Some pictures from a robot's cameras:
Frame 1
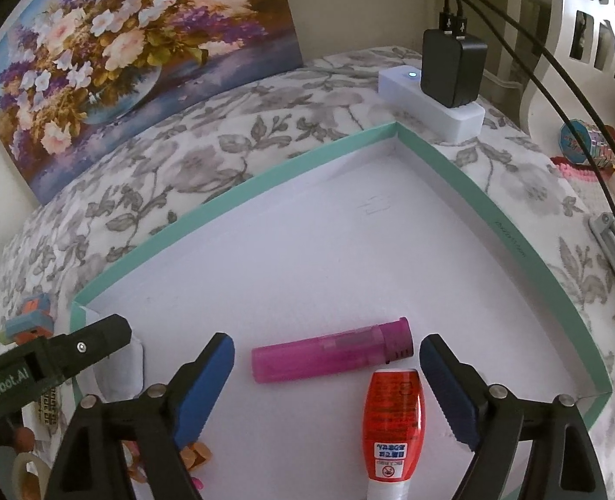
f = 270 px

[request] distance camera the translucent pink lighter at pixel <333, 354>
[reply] Approximately 11.8 centimetres
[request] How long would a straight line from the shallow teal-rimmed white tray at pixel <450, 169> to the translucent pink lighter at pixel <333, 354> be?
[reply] Approximately 13.1 centimetres
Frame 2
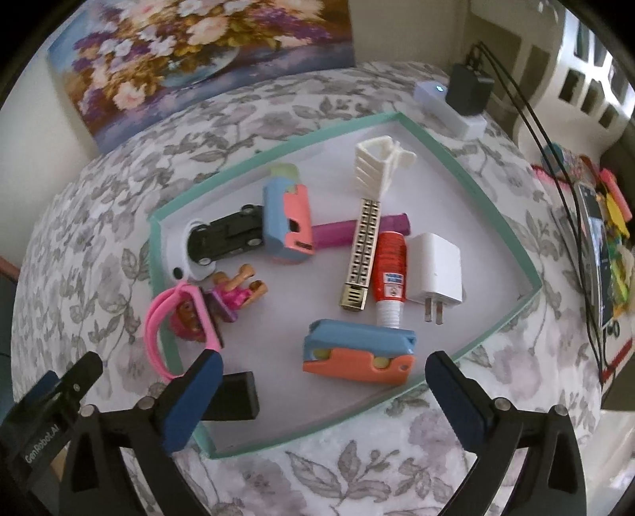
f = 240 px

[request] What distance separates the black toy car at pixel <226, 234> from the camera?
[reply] Approximately 18.1 centimetres
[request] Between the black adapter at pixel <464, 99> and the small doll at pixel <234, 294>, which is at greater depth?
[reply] The black adapter
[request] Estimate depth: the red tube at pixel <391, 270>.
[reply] Approximately 16.4 centimetres
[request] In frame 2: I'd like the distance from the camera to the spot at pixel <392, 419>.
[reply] Approximately 15.1 centimetres
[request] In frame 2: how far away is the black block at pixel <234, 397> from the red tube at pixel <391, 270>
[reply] Approximately 13.1 centimetres
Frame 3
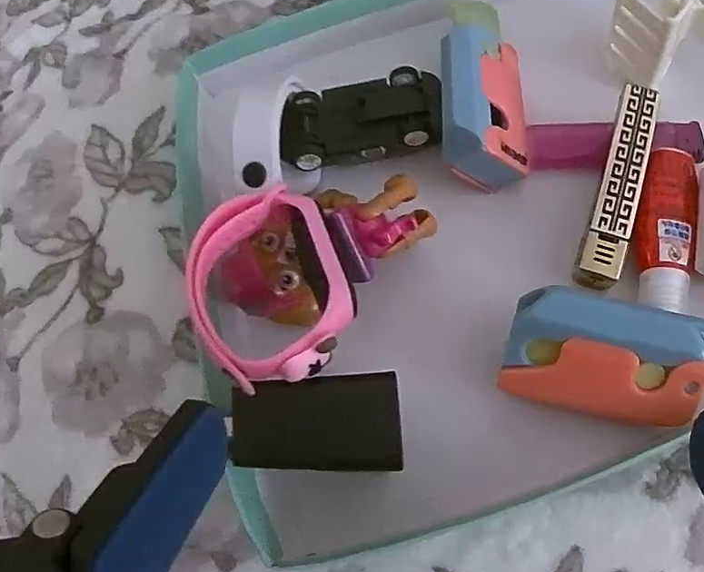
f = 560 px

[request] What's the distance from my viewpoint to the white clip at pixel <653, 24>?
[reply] Approximately 18.6 centimetres
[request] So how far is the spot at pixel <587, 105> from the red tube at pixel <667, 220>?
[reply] Approximately 7.5 centimetres
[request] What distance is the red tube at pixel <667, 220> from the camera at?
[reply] Approximately 18.0 centimetres
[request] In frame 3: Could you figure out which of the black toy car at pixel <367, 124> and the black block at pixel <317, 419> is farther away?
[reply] The black toy car
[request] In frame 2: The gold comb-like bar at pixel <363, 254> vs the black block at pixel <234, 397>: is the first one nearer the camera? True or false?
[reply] False
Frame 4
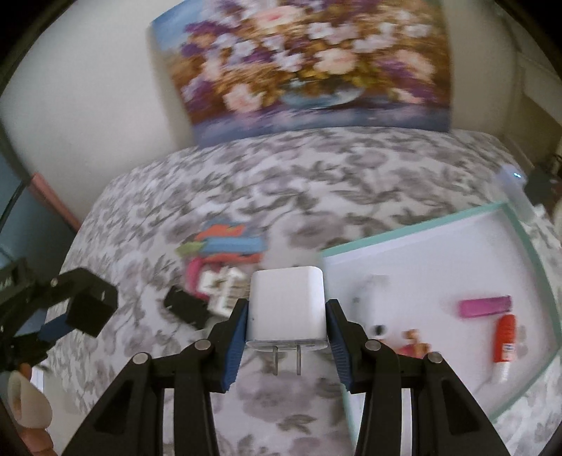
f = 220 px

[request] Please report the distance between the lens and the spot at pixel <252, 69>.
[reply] Approximately 31.5 centimetres
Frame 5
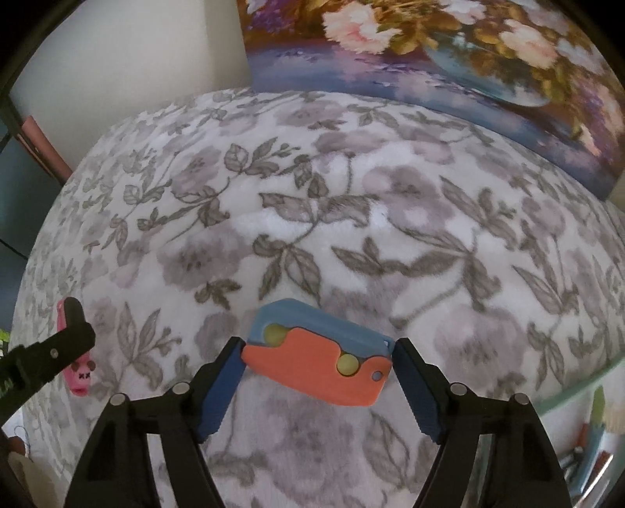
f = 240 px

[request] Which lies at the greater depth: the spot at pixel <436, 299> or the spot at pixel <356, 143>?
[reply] The spot at pixel <356, 143>
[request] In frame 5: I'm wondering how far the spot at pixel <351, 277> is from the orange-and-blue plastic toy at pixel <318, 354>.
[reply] Approximately 6.1 centimetres
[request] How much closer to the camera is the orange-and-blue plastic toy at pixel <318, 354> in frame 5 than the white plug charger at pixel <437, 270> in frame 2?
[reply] 4.1 centimetres
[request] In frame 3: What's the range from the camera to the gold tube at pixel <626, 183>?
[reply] Approximately 18.2 centimetres
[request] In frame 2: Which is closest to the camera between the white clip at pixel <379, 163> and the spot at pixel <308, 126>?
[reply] The white clip at pixel <379, 163>
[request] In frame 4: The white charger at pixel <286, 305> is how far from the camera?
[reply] Approximately 10.8 centimetres
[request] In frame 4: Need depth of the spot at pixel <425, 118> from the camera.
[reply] Approximately 31.3 centimetres
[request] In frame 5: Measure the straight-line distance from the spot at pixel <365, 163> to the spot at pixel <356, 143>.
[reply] Approximately 3.1 centimetres
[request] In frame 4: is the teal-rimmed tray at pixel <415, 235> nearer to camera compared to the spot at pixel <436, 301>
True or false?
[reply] False
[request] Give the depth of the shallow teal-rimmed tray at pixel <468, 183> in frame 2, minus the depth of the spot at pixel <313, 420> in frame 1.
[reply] 7.0 centimetres
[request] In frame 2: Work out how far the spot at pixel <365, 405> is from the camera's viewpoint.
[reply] Approximately 15.1 centimetres
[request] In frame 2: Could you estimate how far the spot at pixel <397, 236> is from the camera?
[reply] Approximately 17.2 centimetres
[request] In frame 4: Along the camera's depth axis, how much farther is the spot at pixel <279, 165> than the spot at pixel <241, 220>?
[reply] Approximately 4.9 centimetres
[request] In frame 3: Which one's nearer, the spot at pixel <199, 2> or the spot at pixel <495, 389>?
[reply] The spot at pixel <495, 389>
